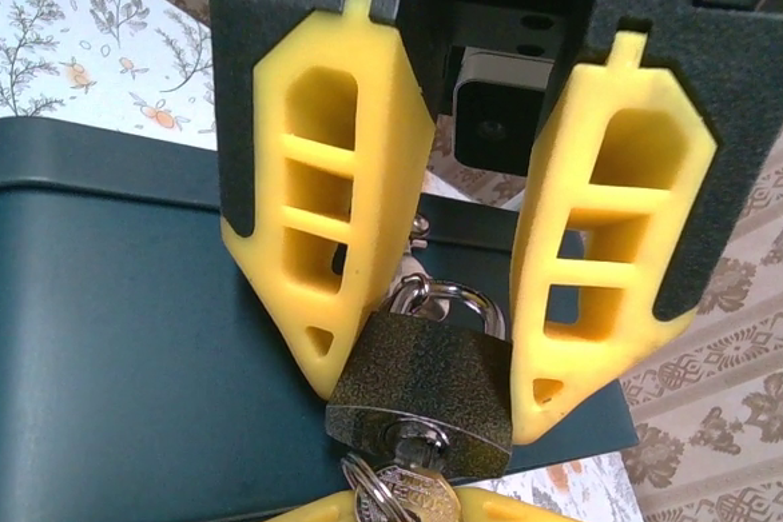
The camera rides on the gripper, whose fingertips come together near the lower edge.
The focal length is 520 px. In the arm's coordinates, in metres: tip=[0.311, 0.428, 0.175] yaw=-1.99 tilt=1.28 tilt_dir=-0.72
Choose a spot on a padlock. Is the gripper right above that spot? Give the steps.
Padlock: at (421, 394)
Going straight down, the gripper lands at: (412, 513)
Offset right in the picture ≈ -0.012 m
Offset up in the picture ≈ 0.013 m
Picture right, in the arm's axes = (cos(yaw), sin(yaw)) = (cos(-1.99), sin(-1.99)) = (-0.407, -0.913)
Picture up, in the arm's axes = (-sin(yaw), cos(yaw)) = (0.913, -0.407)
Move = offset right × picture right + offset up × picture up = -0.012 × (-0.407, -0.913) + 0.013 × (0.913, -0.407) = (0.017, 0.006) m
Target = tip + move = (0.311, 0.428) + (0.017, 0.006) = (0.328, 0.434) m
Distance to move = √(0.017² + 0.006²) = 0.018 m
Lined up (within 0.02 m)? 0.018 < 0.02, so yes
